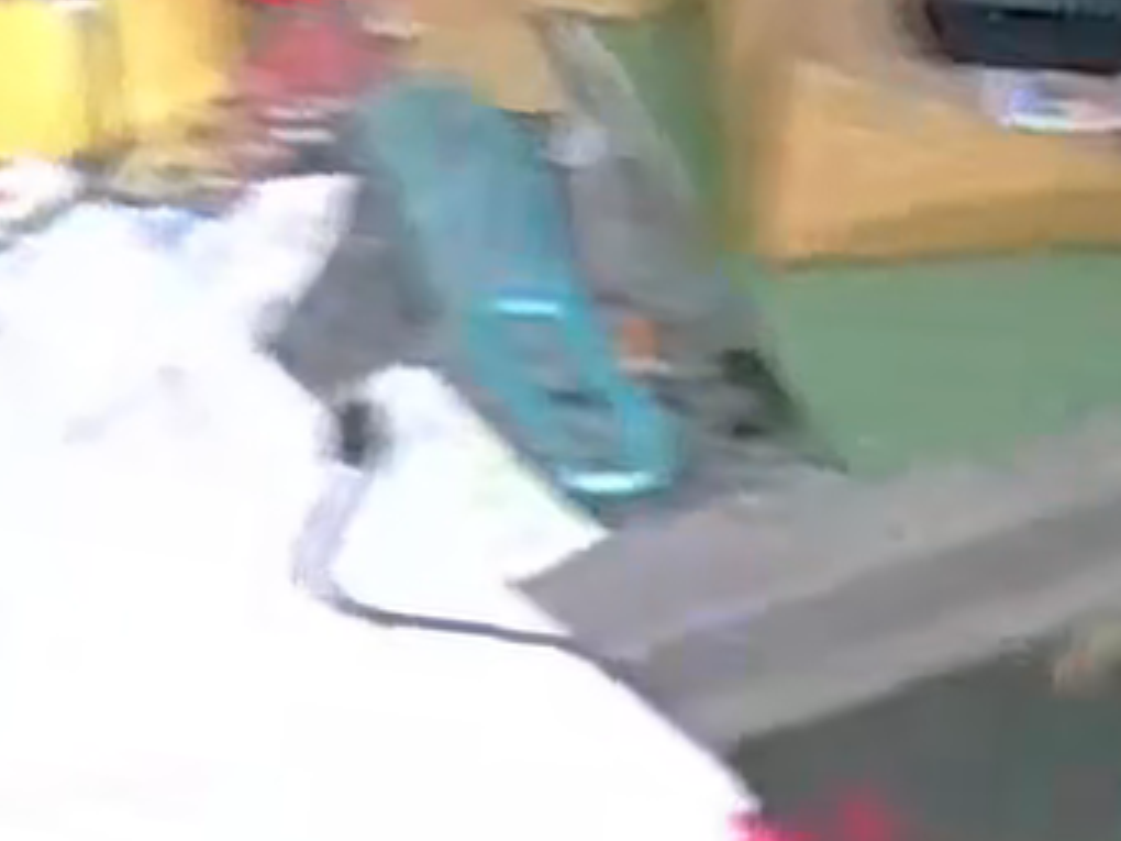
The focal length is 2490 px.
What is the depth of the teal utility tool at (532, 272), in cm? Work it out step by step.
Opposite edges: (411, 78), (613, 514)
Physical size parallel to the image plane ≈ 12.5 cm
Size in the image = √((613 − 411)² + (514 − 78)²) = 481 px
Distance from the camera = focal length × physical size / size in the image = 2490 × 12.5 / 481 = 64.7 cm
